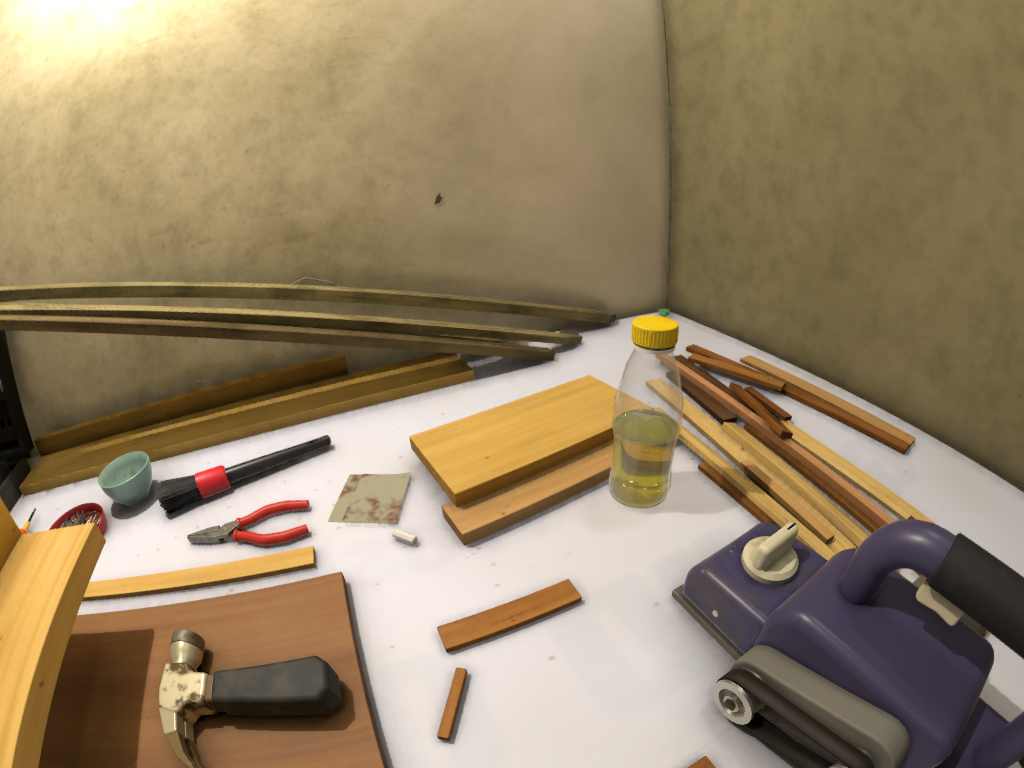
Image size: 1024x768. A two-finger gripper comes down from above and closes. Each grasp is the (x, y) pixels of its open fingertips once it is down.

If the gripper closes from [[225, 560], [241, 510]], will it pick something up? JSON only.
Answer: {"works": true}

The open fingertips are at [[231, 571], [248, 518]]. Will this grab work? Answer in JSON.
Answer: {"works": false, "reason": "blocked"}

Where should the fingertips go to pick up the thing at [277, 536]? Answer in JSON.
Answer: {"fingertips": [[225, 557], [273, 497]]}

